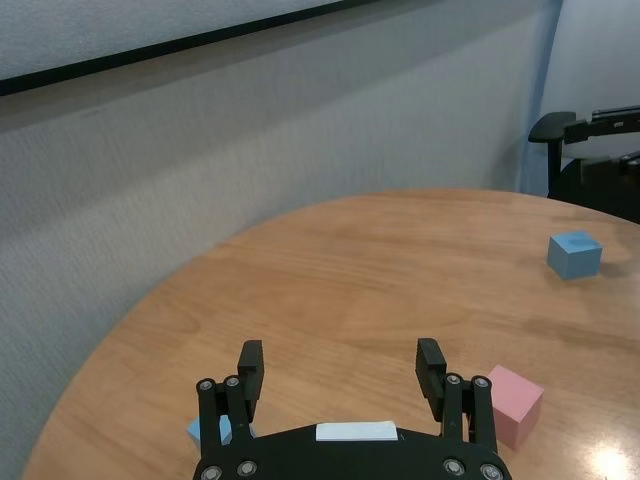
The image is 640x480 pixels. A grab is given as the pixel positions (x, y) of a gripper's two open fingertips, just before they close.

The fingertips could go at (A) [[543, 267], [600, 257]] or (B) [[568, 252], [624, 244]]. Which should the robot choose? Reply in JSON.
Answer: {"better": "A", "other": "finger_hits_object"}

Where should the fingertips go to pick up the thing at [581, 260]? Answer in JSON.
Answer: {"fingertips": [[535, 267], [617, 265]]}

